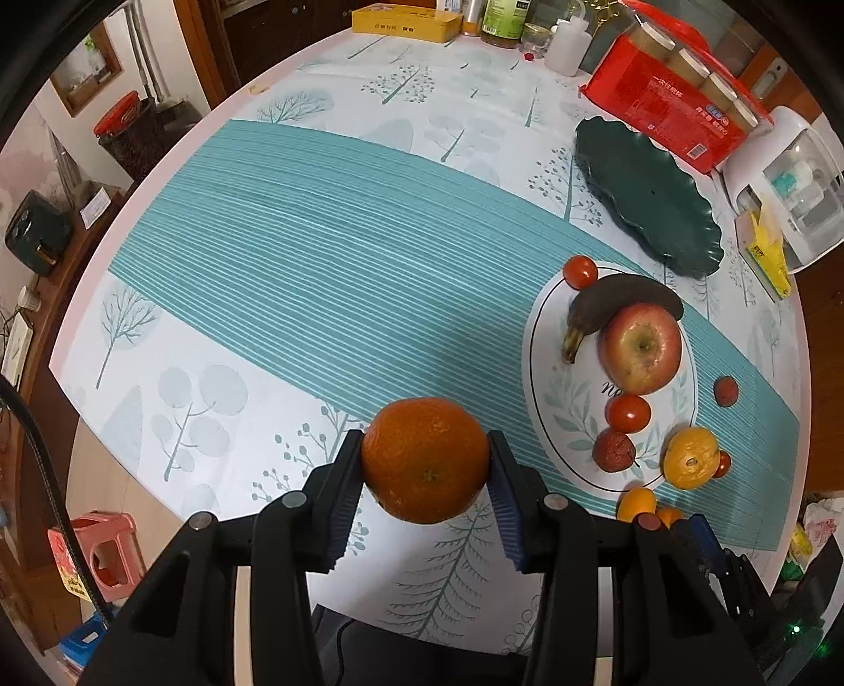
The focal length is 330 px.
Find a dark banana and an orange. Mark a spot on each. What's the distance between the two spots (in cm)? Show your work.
Dark banana: at (596, 303), depth: about 21.3 cm
Orange: at (423, 451), depth: about 9.5 cm
Gap in the image plane: about 14.6 cm
Depth gap = 21.3 - 9.5 = 11.8 cm
Straight-line distance = sqrt(gap in the image plane^2 + depth gap^2) = sqrt(14.6^2 + 11.8^2) = 18.8 cm
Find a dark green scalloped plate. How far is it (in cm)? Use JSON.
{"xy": [640, 182], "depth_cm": 29.1}
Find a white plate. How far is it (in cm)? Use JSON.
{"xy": [567, 399], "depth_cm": 22.1}
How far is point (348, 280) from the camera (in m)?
0.227
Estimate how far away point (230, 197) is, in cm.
23.9
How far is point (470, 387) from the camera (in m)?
0.216
